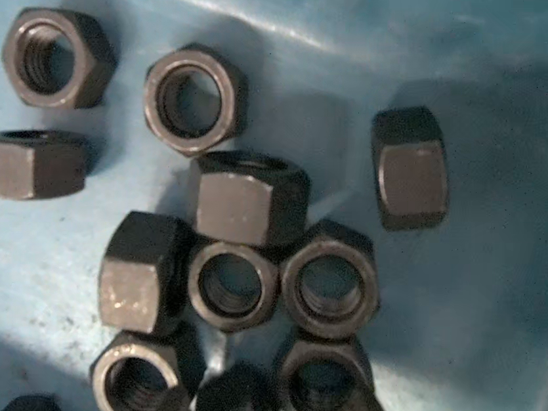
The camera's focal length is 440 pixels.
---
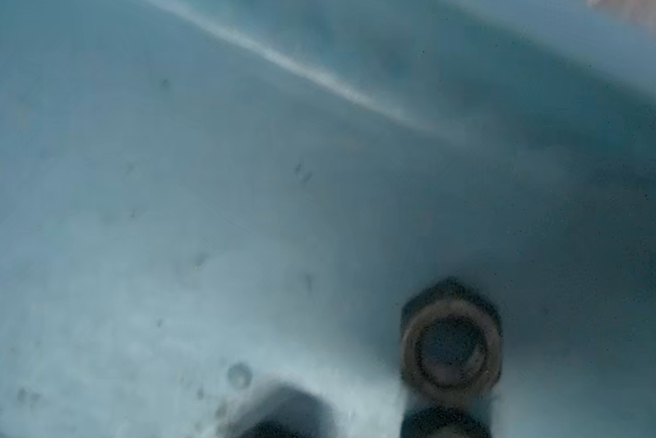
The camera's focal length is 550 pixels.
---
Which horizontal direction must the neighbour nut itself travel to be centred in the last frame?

left

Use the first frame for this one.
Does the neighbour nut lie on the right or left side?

left

